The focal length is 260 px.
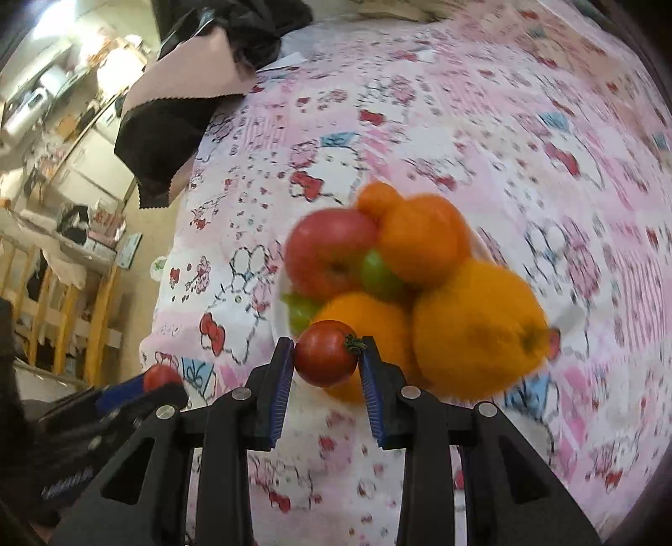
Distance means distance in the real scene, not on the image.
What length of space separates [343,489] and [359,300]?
16.7 centimetres

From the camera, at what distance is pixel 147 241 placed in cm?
133.0

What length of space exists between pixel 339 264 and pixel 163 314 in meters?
0.286

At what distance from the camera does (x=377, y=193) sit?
0.661ft

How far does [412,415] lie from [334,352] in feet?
0.167

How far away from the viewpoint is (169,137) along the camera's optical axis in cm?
35.0

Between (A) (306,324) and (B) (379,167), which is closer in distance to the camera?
(A) (306,324)

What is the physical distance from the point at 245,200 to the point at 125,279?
60.56 inches

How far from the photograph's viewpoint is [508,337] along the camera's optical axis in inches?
3.38

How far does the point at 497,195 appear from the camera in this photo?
0.215 m

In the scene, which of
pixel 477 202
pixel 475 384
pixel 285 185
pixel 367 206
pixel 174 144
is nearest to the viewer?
pixel 475 384

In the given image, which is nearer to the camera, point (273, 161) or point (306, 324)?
point (306, 324)

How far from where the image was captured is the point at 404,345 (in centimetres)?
15.3

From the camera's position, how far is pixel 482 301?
104mm

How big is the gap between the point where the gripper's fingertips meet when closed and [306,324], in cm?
8.0

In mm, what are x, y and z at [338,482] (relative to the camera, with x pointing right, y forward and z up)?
(11, 172, -174)

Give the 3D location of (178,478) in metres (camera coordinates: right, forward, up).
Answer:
(-0.040, 0.046, -0.054)

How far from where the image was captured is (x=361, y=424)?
19.1cm

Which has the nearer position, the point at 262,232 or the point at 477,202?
the point at 477,202

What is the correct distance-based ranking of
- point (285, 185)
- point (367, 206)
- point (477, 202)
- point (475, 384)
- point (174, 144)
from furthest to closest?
point (174, 144), point (285, 185), point (477, 202), point (367, 206), point (475, 384)

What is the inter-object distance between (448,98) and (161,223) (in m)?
1.566

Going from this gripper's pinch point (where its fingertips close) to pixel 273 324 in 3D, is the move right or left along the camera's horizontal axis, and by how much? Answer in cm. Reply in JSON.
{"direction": "left", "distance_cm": 4.8}

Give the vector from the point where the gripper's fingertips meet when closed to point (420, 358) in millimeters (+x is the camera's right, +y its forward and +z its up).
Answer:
(53, 8, -9)

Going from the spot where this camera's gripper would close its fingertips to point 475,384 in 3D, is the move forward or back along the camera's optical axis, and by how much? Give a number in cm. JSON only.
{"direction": "back", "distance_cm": 2.5}

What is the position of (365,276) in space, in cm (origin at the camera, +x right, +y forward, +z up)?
(2.6, 16.6, 0.2)

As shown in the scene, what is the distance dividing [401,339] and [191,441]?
0.420 feet

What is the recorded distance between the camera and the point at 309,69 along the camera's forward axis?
0.458 m
